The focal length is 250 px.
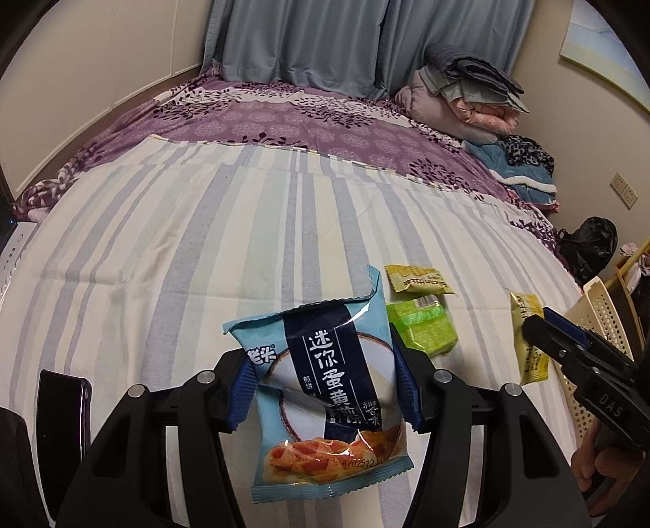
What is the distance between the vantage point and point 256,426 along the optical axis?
152 millimetres

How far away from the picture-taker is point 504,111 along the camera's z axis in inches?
35.49

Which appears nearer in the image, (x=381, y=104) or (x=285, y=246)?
(x=285, y=246)

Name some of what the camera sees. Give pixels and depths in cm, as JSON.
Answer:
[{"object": "pale-blue foil snack packet", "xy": [325, 390], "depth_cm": 8.8}]

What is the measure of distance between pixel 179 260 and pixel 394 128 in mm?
1015

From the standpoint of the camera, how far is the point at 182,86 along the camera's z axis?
2.536 ft

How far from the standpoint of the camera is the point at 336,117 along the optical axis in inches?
32.60

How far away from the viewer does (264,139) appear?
0.603 m

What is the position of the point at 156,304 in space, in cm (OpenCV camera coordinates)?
(-15.4, 3.5, 19.3)

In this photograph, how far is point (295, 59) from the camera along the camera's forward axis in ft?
3.217

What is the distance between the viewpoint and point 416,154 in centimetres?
78.5

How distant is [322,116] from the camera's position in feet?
2.645

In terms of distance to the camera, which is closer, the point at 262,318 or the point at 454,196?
the point at 262,318

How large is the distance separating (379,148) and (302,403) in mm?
789

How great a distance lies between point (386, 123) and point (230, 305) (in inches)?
41.44

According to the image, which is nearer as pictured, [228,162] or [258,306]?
[258,306]

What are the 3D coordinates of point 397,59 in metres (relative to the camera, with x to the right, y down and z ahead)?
(0.426, -1.174, 1.005)

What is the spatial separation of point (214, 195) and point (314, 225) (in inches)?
5.71
